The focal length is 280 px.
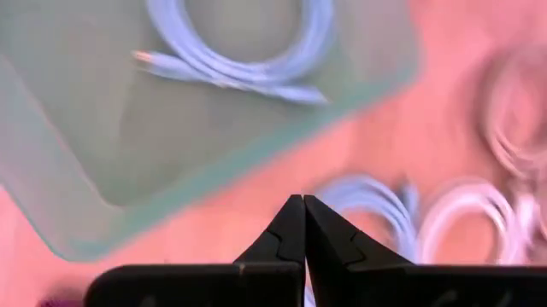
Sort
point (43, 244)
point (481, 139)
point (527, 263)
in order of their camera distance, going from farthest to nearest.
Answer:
point (527, 263)
point (481, 139)
point (43, 244)

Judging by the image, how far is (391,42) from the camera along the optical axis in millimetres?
253

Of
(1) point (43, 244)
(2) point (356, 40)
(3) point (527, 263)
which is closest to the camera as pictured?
(1) point (43, 244)

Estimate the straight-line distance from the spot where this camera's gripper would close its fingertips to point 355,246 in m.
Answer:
0.04

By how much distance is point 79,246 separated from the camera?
0.650 feet

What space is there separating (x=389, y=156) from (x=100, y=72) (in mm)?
249

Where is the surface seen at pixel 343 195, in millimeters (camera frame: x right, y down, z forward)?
(60, 35, 246)

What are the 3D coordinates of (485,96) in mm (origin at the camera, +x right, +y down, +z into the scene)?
(222, -63, 290)

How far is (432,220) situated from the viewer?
27.1 cm

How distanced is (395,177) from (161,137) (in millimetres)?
214

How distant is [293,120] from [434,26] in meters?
0.17

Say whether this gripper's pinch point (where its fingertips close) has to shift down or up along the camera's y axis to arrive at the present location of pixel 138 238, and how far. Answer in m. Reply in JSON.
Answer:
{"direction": "down", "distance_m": 0.043}

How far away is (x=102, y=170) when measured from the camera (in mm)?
198

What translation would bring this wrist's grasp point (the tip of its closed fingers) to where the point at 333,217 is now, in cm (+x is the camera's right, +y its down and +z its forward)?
(0.8, 0.0, -2.5)

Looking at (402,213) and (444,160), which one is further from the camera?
(444,160)

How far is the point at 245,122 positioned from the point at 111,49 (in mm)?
107

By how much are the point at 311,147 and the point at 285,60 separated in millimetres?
77

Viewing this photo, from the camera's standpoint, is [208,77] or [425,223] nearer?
[208,77]

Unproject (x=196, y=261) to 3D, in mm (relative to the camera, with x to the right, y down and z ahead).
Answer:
(-64, 85, 222)

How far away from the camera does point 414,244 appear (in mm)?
268

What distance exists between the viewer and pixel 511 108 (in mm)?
302

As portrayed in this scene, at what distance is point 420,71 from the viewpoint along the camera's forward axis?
265 mm

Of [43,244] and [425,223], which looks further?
[425,223]

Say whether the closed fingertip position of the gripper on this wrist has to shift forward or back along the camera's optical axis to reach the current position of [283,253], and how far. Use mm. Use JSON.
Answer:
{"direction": "back", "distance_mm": 47}

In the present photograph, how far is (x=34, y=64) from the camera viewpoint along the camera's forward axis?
181 millimetres

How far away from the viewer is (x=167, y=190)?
0.21 m

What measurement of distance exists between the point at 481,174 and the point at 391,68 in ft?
0.53
